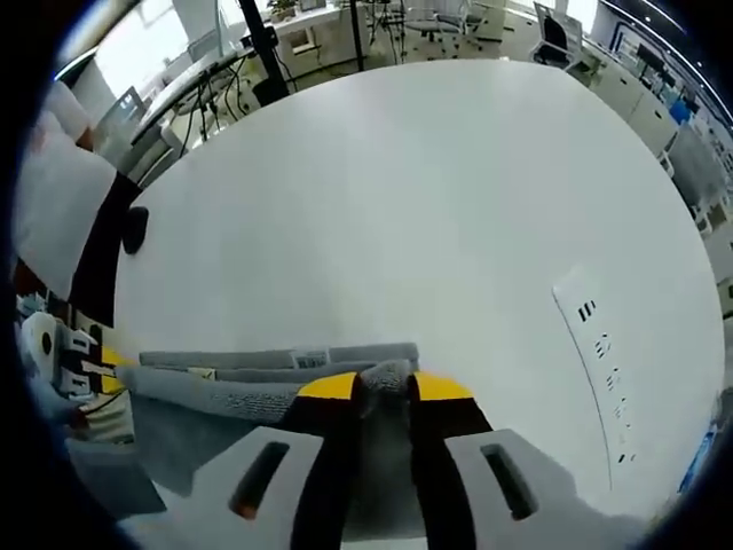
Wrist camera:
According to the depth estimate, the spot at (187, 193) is 269 mm from the camera.
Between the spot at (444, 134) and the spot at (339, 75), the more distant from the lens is the spot at (339, 75).
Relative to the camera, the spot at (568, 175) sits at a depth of 215 mm.
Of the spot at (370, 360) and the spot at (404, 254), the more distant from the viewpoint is the spot at (404, 254).
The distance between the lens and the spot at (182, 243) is 233 mm.
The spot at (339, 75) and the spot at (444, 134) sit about 2225 mm from each other.
